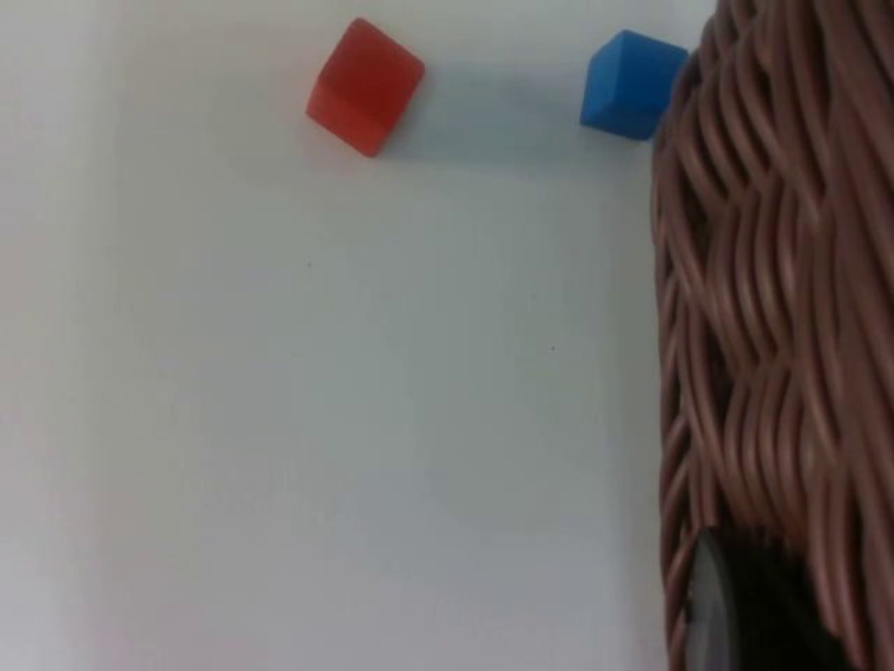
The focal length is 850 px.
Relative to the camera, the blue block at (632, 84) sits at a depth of 32.5 cm.
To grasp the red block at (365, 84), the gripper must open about 3.0 cm.
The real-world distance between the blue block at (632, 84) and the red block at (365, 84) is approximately 10.4 cm.
